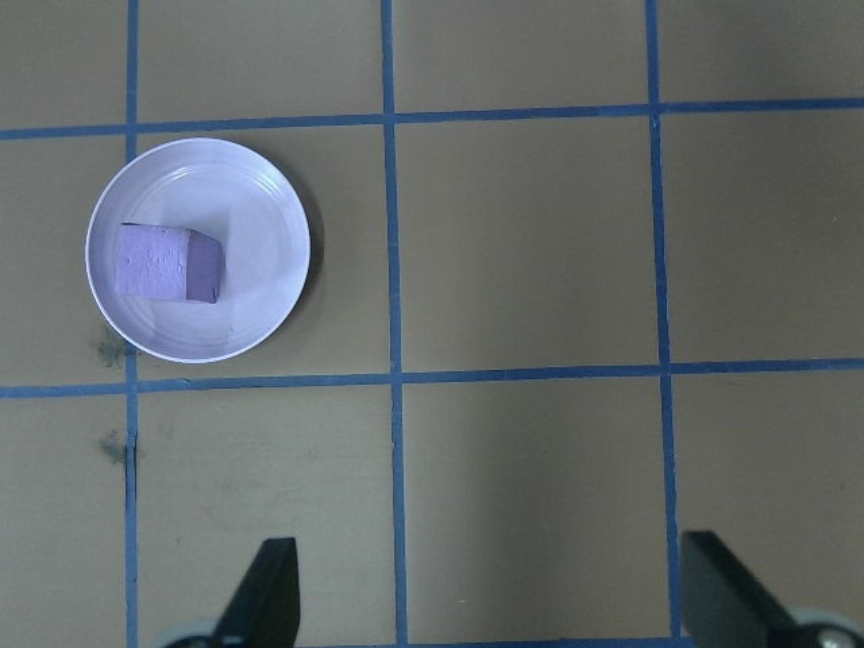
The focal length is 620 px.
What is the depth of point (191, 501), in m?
0.56
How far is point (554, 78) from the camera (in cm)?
57.5
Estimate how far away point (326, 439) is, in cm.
56.0
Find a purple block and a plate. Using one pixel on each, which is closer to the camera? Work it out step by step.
Purple block: pixel (172, 263), depth ≈ 50.5 cm
Plate: pixel (213, 188), depth ≈ 57.2 cm
Comparison: 50.5 < 57.2
Answer: purple block
